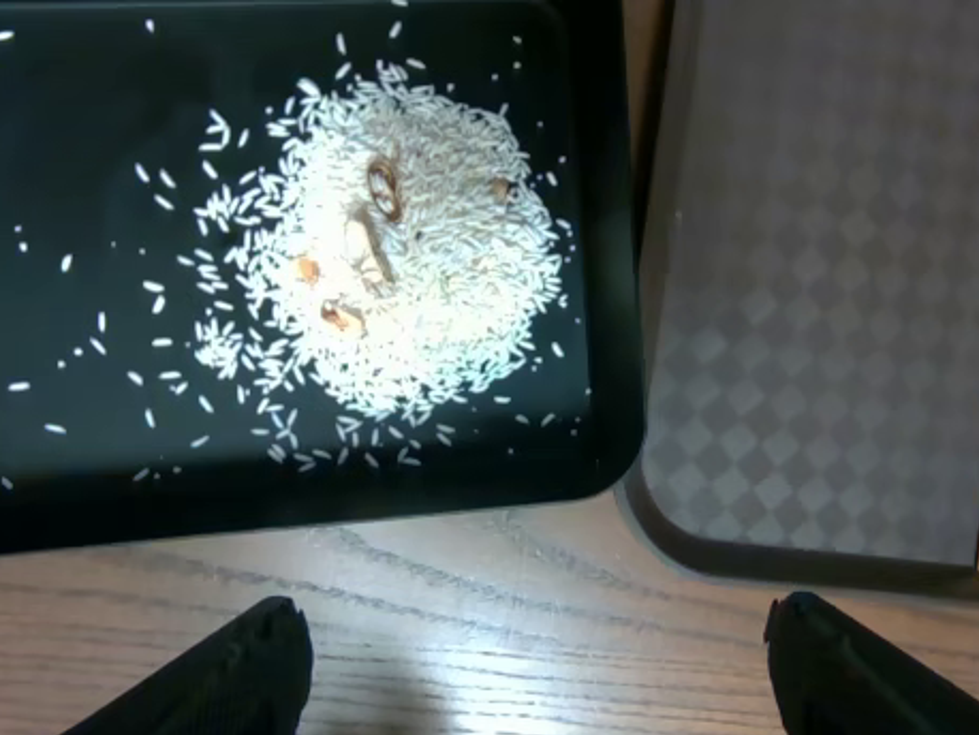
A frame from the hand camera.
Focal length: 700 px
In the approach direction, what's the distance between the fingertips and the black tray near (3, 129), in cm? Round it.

18

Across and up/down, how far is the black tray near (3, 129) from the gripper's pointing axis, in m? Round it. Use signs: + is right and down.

-0.18, -0.05

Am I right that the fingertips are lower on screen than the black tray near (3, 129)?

yes

